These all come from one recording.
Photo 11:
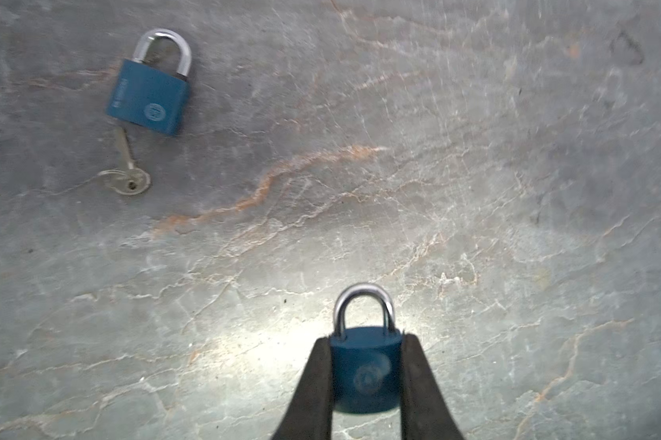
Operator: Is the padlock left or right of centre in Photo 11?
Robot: left
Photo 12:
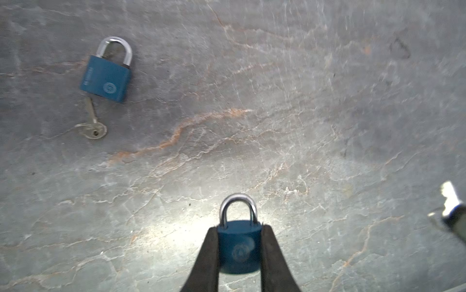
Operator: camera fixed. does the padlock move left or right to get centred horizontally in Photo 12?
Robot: right
